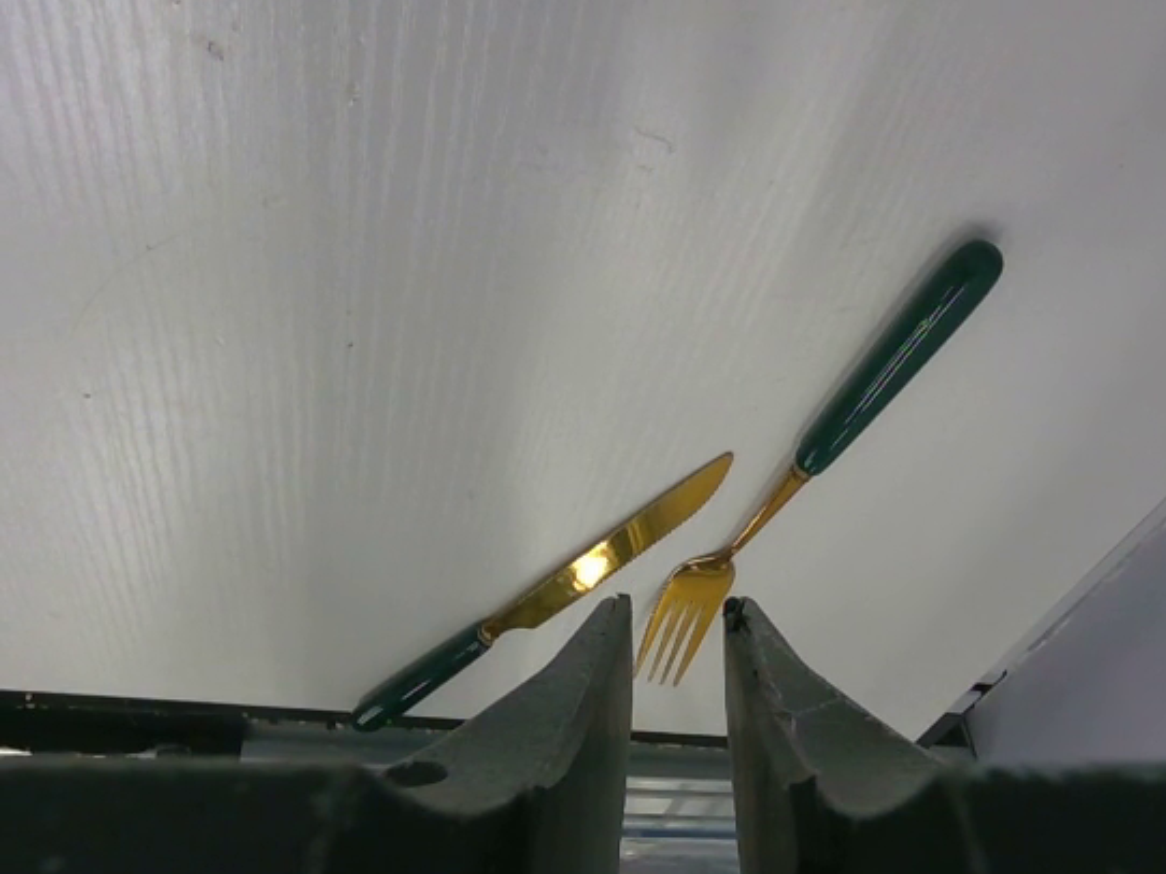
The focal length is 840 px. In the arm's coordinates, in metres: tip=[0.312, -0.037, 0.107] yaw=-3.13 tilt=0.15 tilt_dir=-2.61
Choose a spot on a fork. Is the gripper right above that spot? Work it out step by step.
Fork: at (958, 285)
Going straight down, the gripper lands at: (632, 307)
Gap right in the image ~ 0.081 m
Gap up in the image ~ 0.007 m
Image right, in the arm's axes = (cos(yaw), sin(yaw)) = (cos(-3.13), sin(-3.13)) = (-1.000, -0.012)
Image up, in the arm's axes = (-sin(yaw), cos(yaw)) = (0.012, -1.000)
Move = gap right * image right + gap up * image up = 0.081 * (-1.000, -0.012) + 0.007 * (0.012, -1.000) = (-0.081, -0.008) m
Target = tip + move = (0.312, -0.037) + (-0.081, -0.008) = (0.231, -0.045) m
Distance to move = sqrt((-0.081)**2 + (-0.008)**2) = 0.081 m
Lined up (within 0.02 m)? 0.081 >= 0.02, so no
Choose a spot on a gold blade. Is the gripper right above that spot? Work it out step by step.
Gold blade: at (676, 504)
Going straight down, the gripper lands at: (632, 307)
Gap right in the image ~ 0.011 m
Gap up in the image ~ -0.075 m
Image right, in the arm's axes = (cos(yaw), sin(yaw)) = (cos(-3.13), sin(-3.13)) = (-1.000, -0.012)
Image up, in the arm's axes = (-sin(yaw), cos(yaw)) = (0.012, -1.000)
Move = gap right * image right + gap up * image up = 0.011 * (-1.000, -0.012) + (-0.075) * (0.012, -1.000) = (-0.012, 0.075) m
Target = tip + move = (0.312, -0.037) + (-0.012, 0.075) = (0.300, 0.038) m
Distance to move = sqrt((-0.012)**2 + 0.075**2) = 0.076 m
Lined up (within 0.02 m)? 0.076 >= 0.02, so no
